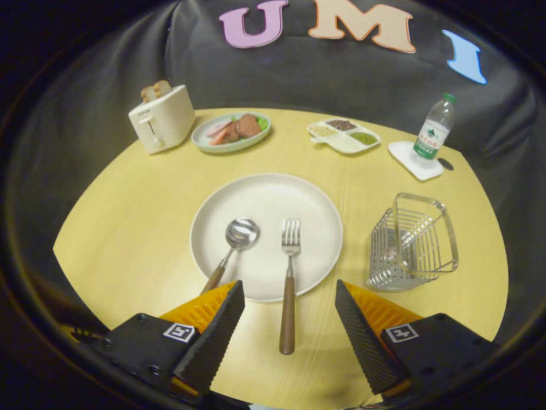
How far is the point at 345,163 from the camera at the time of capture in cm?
37.6

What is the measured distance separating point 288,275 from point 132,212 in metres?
0.332

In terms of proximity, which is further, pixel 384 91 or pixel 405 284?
pixel 384 91

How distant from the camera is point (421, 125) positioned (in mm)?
475

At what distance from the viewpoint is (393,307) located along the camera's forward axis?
8.3cm

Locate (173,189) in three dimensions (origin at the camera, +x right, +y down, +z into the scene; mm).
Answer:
(-198, -36, 347)

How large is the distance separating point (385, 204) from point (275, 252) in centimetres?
21.3

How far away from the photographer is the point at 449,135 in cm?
42.7

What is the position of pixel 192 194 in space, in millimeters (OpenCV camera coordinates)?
(-149, -23, 334)

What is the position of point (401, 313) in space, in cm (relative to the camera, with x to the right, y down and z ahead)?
(7.2, 7.2, 7.5)

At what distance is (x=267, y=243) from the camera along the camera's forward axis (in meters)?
0.257

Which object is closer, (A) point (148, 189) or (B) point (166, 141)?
(A) point (148, 189)

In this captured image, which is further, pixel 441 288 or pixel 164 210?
pixel 164 210

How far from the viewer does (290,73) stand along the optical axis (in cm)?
52.2

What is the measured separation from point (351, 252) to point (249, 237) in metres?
0.142

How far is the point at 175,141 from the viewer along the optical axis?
449mm

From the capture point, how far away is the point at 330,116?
0.568m

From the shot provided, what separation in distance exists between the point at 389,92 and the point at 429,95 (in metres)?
0.149

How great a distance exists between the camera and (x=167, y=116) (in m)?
0.382

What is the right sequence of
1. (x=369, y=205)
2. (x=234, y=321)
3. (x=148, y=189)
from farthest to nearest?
(x=148, y=189) → (x=369, y=205) → (x=234, y=321)

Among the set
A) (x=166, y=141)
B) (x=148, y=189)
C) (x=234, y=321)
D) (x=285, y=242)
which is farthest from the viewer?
(x=166, y=141)

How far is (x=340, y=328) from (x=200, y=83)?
1.010 meters

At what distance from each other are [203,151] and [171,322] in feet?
1.443
